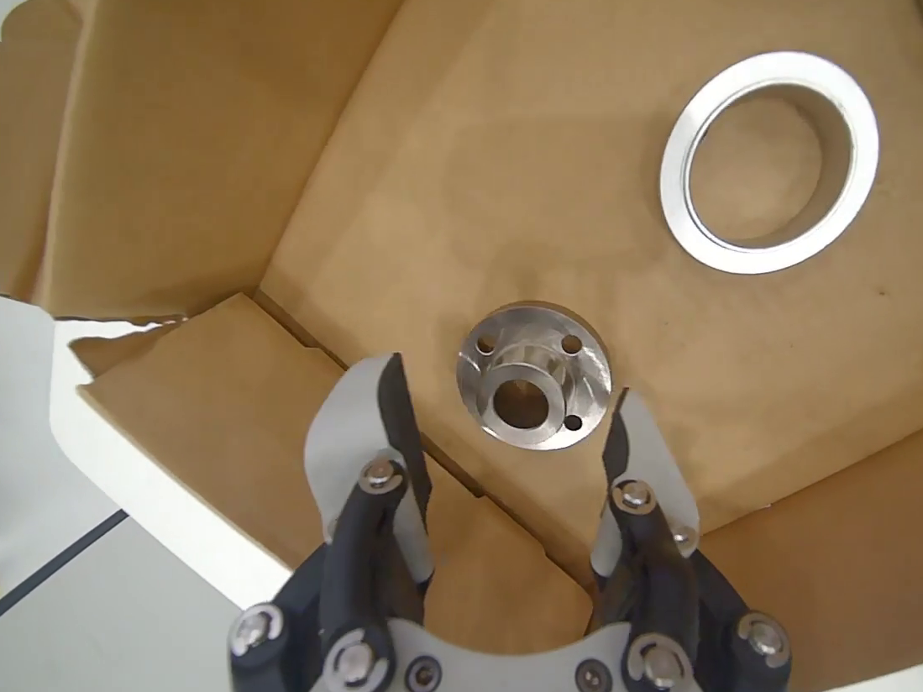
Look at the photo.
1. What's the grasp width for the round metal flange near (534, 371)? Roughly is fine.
5 centimetres
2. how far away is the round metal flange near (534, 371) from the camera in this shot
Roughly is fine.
12 centimetres
